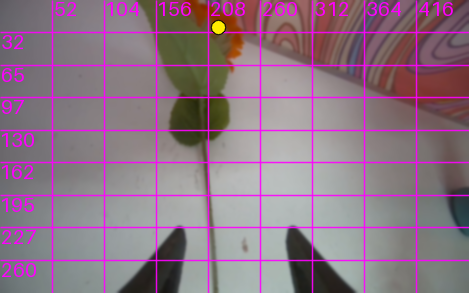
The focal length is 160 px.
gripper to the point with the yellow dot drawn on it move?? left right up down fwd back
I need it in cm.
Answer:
left by 2 centimeters, up by 11 centimeters, forward by 14 centimeters
